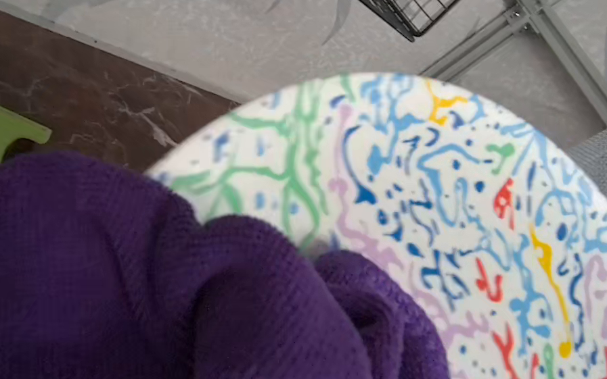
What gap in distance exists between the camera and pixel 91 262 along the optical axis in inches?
3.57

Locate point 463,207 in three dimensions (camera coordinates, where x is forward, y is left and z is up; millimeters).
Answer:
(167, -54, -5)

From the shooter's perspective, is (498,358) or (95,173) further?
(498,358)

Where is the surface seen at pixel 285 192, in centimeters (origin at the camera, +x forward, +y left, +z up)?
(12.9, 0.6, 0.0)

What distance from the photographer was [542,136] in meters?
0.185

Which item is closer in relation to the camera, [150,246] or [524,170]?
[150,246]

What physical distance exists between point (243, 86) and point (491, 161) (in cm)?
57.5

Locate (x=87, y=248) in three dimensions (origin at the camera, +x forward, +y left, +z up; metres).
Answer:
(0.091, 0.045, -0.011)

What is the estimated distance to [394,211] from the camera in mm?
150

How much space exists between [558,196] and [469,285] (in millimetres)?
55

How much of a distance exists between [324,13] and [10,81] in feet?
1.381

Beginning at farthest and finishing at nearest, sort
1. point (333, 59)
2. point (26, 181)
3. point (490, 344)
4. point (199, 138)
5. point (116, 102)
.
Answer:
point (333, 59)
point (116, 102)
point (490, 344)
point (199, 138)
point (26, 181)

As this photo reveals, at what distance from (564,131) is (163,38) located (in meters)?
0.601

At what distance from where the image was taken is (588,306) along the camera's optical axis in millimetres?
187

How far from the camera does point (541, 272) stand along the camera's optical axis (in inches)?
7.13

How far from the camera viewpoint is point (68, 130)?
0.424 m

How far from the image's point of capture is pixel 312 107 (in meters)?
0.137

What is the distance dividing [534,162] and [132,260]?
0.153m

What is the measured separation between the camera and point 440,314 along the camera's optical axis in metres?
0.153

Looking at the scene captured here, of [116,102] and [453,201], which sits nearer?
[453,201]

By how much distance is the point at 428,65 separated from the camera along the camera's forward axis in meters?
0.842

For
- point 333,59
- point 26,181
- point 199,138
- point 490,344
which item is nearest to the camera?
point 26,181

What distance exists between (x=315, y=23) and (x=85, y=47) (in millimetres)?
324
